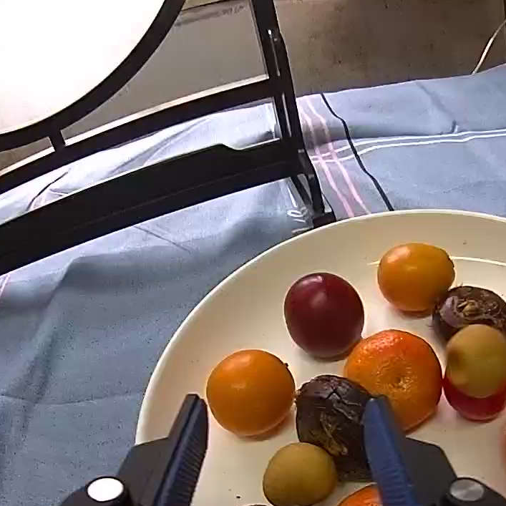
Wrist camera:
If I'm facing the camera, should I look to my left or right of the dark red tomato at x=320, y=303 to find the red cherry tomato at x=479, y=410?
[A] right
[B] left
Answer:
B
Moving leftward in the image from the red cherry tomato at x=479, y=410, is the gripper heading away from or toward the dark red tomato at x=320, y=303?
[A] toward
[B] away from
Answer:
A
